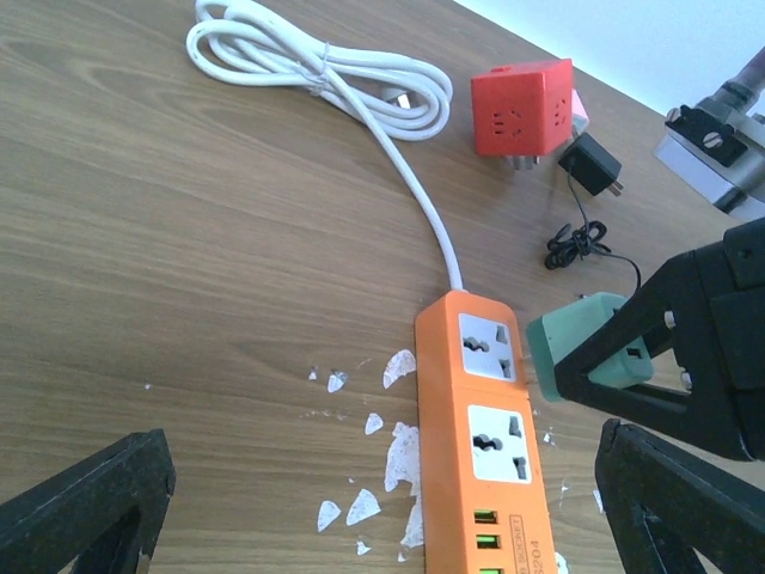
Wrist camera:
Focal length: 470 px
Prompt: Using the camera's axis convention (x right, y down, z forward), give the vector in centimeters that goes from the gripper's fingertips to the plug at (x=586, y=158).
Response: (18.4, -15.4, 32.3)

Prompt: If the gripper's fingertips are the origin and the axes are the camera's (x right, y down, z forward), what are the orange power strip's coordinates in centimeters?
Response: (4.4, 5.7, 10.7)

